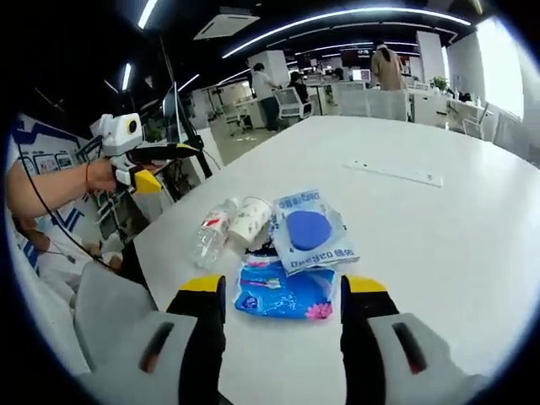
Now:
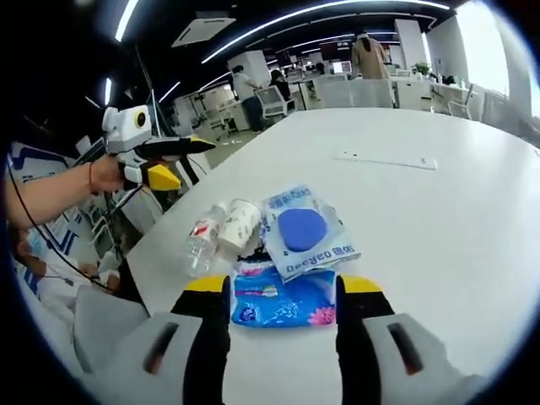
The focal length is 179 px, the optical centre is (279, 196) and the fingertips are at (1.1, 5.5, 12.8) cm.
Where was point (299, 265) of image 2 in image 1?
[303, 262]
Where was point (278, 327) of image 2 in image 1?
[278, 317]
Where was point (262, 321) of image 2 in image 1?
[263, 310]
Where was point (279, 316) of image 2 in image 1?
[279, 307]
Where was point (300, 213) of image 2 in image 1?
[308, 216]
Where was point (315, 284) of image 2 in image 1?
[314, 281]
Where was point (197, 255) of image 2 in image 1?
[206, 245]
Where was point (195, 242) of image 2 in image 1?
[205, 232]
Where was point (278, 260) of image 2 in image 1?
[284, 256]
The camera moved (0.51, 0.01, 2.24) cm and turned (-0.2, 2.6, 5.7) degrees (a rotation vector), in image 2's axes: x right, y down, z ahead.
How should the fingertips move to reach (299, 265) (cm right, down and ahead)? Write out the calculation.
Same point in image 1: (303, 262)
Lens distortion: small
With the camera's turn undone = (303, 262) rotated by (0.2, -2.6, -5.7) degrees = (301, 259)
Parallax in y = 259 - 265 = -6 px, too small to triangulate
Depth by eye ≈ 20.2 cm
Right of the camera ≈ 2.5 cm
Down from the camera ≈ 8.3 cm
Offset = (right, down, depth) - fingertips = (2.5, 8.3, 20.2) - (1.1, 5.5, 12.8) = (1.4, 2.8, 7.4) cm
Between the fingers? no
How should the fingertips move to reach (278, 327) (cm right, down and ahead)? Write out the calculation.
Same point in image 1: (278, 317)
Lens distortion: too large to triangulate
Depth by eye ≈ 16.8 cm
Right of the camera ≈ 0.0 cm
Down from the camera ≈ 15.5 cm
Offset = (right, down, depth) - fingertips = (0.0, 15.5, 16.8) - (1.1, 5.5, 12.8) = (-1.1, 10.0, 4.0) cm
Between the fingers? no
